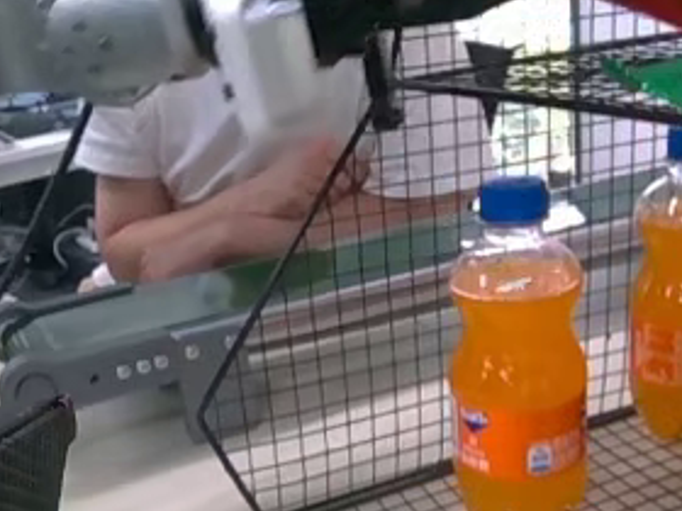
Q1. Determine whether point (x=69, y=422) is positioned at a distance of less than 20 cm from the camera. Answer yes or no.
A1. Yes

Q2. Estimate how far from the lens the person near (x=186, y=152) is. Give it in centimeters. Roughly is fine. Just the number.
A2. 116

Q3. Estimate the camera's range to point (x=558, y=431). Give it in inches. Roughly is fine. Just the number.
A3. 16

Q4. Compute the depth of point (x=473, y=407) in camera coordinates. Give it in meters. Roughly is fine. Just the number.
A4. 0.42

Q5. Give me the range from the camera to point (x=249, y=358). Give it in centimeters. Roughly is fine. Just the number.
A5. 55

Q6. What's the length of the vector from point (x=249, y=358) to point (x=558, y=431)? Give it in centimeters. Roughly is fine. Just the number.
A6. 20

